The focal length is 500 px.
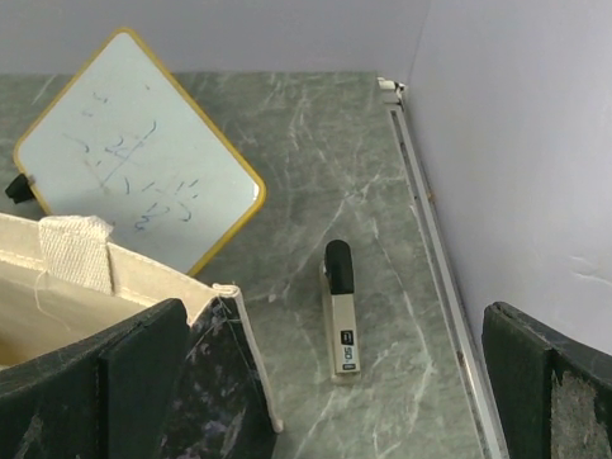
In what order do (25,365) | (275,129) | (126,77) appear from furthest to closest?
(275,129) → (126,77) → (25,365)

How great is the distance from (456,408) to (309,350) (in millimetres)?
169

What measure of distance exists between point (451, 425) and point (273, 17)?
22.65 inches

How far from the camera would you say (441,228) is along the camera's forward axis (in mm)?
683

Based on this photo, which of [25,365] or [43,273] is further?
[43,273]

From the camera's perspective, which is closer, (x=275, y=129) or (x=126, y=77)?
(x=126, y=77)

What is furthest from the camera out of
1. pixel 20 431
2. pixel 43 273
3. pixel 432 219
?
pixel 432 219

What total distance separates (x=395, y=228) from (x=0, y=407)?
586 mm

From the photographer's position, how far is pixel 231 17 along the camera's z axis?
2.313 feet

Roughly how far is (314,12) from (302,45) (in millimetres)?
56

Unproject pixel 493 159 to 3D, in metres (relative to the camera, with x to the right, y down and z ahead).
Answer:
(0.206, -0.078, 0.535)

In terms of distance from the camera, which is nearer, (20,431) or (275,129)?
(20,431)

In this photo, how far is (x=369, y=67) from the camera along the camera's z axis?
0.80 m

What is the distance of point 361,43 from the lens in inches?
29.73

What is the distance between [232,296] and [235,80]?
0.60 metres

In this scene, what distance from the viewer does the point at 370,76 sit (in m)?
0.79

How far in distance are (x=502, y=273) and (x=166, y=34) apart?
0.55 m

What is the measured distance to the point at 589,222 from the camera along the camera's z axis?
1.255ft

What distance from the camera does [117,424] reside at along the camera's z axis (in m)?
0.10

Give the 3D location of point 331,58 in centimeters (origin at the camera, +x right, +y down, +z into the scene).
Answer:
(4.0, -26.2, 77.7)

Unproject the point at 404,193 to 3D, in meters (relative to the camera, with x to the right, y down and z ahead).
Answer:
(0.134, -0.049, 0.667)

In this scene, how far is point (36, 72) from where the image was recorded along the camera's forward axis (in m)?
0.75

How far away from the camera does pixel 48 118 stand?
0.62 meters
